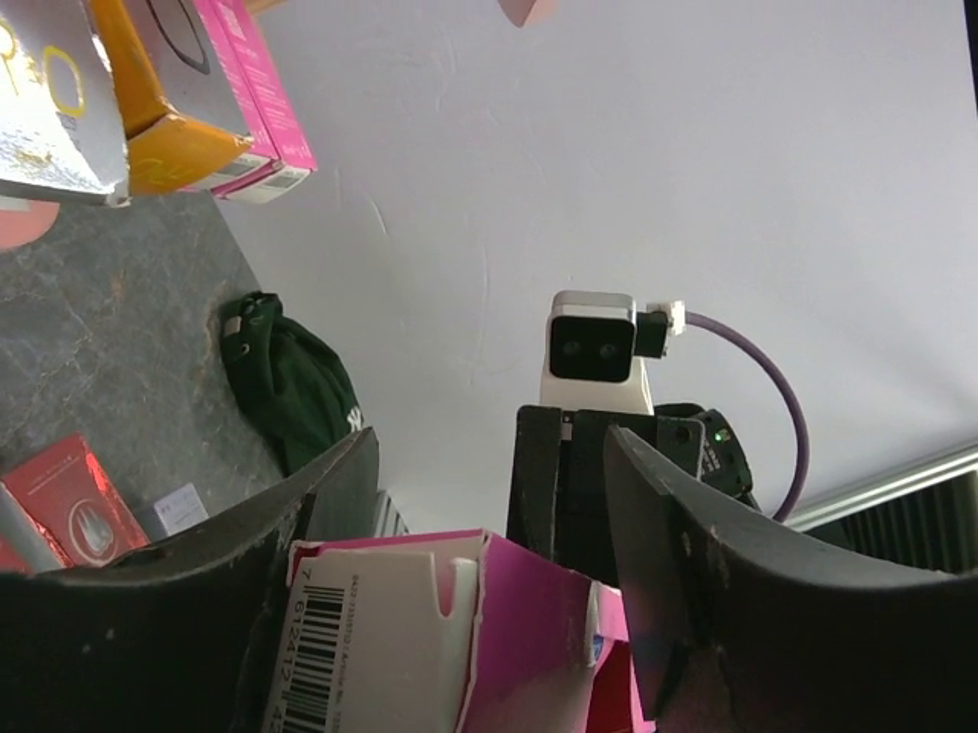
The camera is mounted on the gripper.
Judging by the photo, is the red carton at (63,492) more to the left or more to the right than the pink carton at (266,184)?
left
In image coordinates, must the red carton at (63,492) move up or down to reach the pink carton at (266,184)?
up
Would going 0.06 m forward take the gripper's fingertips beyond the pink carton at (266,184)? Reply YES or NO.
NO
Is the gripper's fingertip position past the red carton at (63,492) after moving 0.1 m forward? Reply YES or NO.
YES
